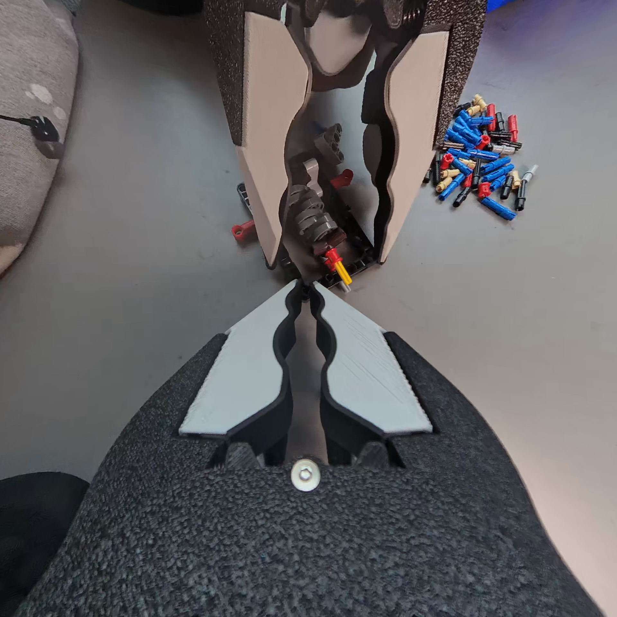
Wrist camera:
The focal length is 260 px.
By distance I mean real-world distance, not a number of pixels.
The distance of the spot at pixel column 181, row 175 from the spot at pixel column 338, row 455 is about 0.203 m.
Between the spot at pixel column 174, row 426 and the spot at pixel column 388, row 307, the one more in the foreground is the spot at pixel column 174, row 426.
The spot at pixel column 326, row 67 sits 0.121 m from the camera.
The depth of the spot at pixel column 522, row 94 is 0.206 m.
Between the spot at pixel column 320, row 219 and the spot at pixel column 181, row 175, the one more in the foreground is the spot at pixel column 320, row 219.
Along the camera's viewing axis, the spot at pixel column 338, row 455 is 0.143 m out.
